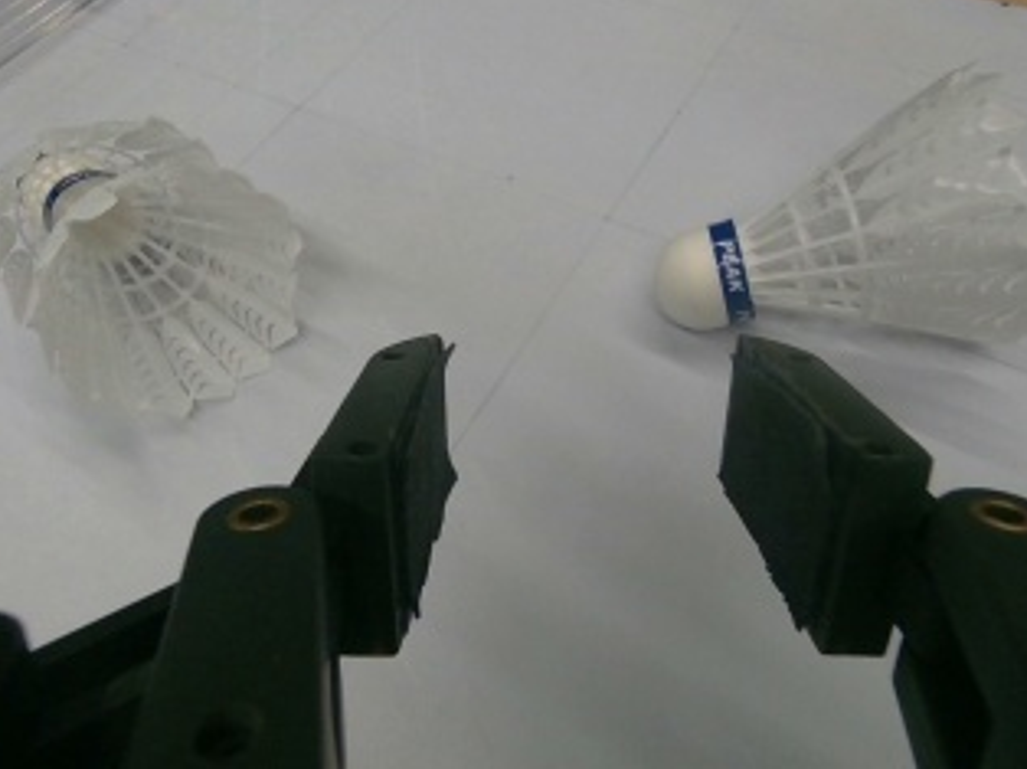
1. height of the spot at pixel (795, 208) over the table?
3.4 centimeters
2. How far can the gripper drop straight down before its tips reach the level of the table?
6.0 centimeters
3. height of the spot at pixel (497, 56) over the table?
0.0 centimeters
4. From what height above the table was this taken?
16.0 centimeters
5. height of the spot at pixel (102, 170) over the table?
4.7 centimeters
